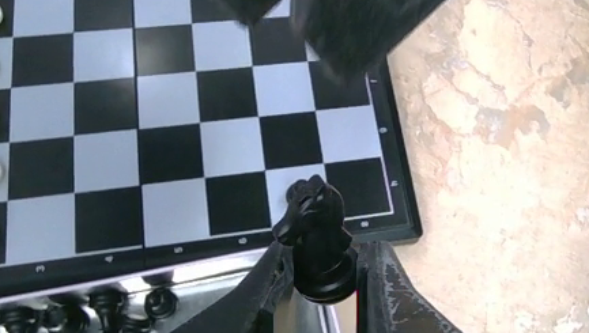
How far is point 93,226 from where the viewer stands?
304mm

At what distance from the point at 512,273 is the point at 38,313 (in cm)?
24.3

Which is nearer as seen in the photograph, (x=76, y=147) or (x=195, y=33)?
(x=76, y=147)

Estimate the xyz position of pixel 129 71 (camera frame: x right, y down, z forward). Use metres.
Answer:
(-0.089, -0.053, 0.334)

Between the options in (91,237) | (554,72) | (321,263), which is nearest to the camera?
(321,263)

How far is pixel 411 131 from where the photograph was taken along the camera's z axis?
1.124 feet

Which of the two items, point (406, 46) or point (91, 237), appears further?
point (406, 46)

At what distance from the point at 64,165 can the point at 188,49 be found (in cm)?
9.0

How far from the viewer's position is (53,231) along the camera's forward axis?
303 millimetres

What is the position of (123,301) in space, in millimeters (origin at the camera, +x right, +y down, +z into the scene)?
(-82, 66, 299)

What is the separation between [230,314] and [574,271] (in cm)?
27.5

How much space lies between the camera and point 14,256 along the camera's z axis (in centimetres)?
29.9

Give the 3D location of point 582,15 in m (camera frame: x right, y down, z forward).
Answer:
(0.196, -0.103, 0.374)

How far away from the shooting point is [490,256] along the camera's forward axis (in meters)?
0.32

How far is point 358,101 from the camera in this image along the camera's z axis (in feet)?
1.08

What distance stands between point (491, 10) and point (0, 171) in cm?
30.2

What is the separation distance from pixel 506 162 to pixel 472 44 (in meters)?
0.08

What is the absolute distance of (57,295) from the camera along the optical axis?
0.27 m

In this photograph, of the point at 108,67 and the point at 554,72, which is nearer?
the point at 108,67

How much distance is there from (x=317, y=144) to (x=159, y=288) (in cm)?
10.9

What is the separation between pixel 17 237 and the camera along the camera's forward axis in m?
0.30

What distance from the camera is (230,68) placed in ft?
1.10

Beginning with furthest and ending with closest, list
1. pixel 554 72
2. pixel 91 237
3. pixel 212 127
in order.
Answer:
pixel 554 72 > pixel 212 127 > pixel 91 237
